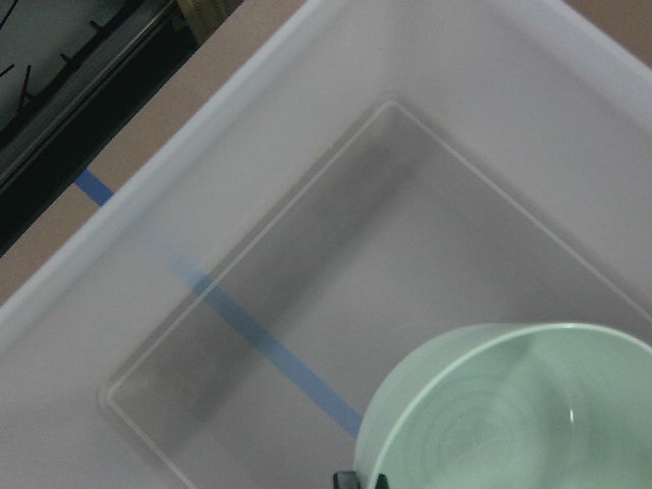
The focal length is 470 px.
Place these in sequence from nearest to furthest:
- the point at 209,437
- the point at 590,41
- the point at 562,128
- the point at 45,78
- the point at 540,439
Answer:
1. the point at 590,41
2. the point at 562,128
3. the point at 540,439
4. the point at 209,437
5. the point at 45,78

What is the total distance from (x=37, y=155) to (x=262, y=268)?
989 mm

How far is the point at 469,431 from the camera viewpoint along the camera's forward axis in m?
0.20

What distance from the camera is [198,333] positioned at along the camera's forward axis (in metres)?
0.23

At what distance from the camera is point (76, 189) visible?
0.25m

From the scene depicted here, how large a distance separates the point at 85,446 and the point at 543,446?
0.21m

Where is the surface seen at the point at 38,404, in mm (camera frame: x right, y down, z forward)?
(-118, 64, 193)

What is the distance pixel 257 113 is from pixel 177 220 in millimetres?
49

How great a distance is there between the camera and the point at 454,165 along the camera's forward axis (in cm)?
24.0

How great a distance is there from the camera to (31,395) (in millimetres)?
182

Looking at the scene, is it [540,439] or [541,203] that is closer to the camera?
[540,439]

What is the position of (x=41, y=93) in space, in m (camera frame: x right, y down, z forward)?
(-0.606, -0.328, 1.003)

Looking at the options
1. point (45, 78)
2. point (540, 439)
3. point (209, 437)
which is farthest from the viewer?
point (45, 78)

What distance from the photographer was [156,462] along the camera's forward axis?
22.2 cm

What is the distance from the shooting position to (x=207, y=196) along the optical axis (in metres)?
0.18

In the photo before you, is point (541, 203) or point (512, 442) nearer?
point (512, 442)

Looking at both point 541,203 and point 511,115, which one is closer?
point 511,115

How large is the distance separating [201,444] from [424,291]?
12.8 centimetres

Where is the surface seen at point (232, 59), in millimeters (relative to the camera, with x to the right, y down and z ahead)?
(-50, -101, 255)

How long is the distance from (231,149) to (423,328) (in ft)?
0.41

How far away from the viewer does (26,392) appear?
17.7cm

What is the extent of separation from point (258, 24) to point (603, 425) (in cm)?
25.3

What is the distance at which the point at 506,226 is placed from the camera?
0.23 m
